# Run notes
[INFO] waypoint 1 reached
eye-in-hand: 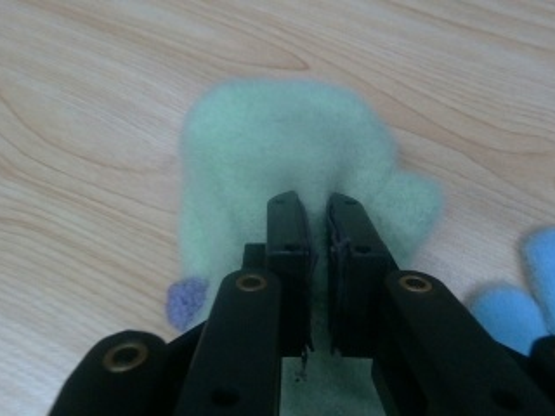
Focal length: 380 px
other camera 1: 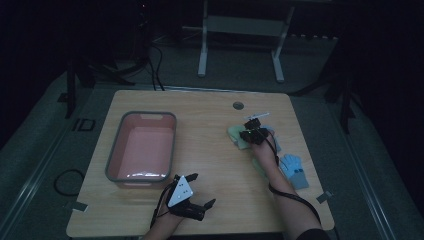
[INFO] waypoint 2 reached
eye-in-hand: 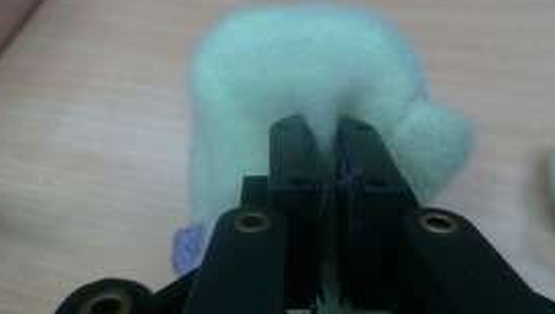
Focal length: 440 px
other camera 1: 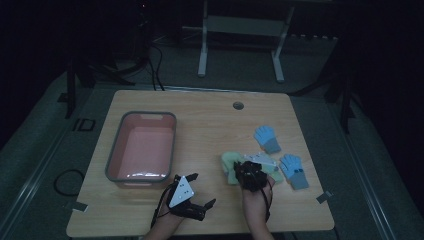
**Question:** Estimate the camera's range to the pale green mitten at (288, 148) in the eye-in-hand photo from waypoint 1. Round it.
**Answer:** 4 inches

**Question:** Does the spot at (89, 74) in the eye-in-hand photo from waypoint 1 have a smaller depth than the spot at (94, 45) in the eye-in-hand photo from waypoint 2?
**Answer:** Yes

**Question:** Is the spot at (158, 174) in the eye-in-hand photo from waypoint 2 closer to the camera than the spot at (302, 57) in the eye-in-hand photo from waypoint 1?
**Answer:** No

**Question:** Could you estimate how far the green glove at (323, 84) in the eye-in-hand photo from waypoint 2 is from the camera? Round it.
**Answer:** 5 inches

